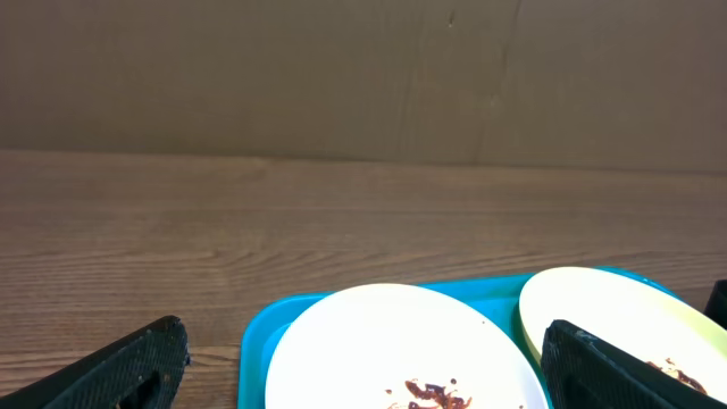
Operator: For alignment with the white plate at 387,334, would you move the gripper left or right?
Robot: Right.
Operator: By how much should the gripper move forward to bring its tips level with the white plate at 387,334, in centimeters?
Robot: 15.2 cm.
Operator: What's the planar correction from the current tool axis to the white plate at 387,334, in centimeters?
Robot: Right 2.0 cm, then down 15.4 cm.
